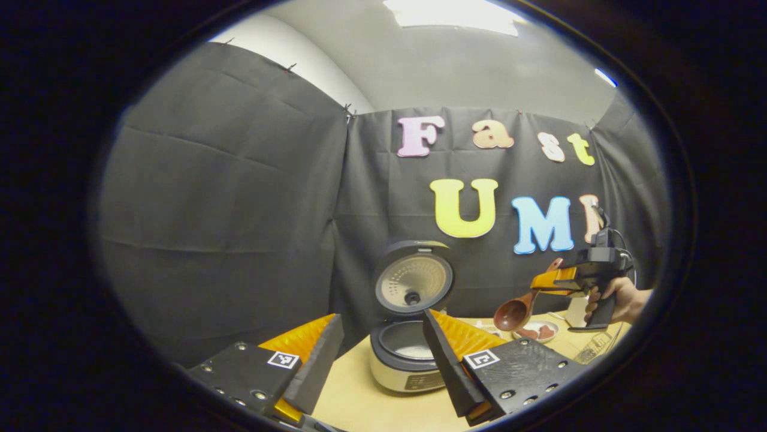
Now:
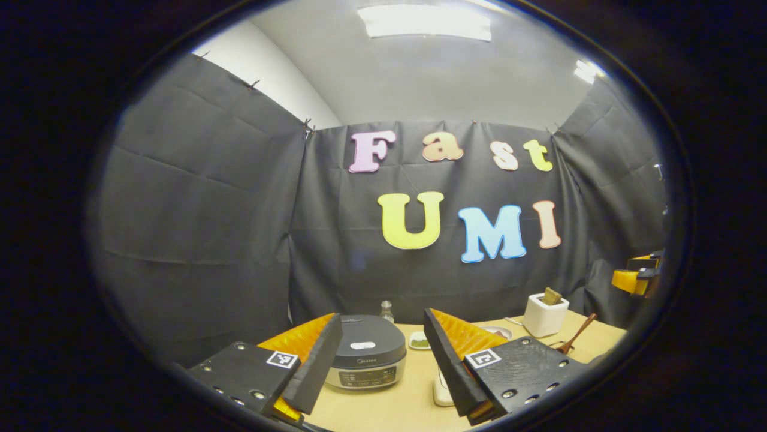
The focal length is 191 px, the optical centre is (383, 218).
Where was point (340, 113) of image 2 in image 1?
[376, 100]
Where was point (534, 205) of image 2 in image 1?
[581, 198]
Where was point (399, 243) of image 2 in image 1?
[452, 231]
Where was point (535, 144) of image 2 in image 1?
[577, 138]
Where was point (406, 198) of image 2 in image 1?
[460, 184]
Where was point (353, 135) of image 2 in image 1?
[400, 120]
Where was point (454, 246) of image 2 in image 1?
[507, 236]
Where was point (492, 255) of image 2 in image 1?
[543, 247]
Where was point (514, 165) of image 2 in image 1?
[561, 157]
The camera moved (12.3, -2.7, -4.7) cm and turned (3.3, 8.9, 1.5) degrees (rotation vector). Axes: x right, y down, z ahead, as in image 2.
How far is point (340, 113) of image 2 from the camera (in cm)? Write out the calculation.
Match in image 1: (376, 100)
Lens distortion: too large to triangulate
Estimated depth ≈ 280.1 cm
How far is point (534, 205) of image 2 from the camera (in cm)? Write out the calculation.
Match in image 1: (581, 198)
Lens distortion: too large to triangulate
Estimated depth ≈ 86.7 cm
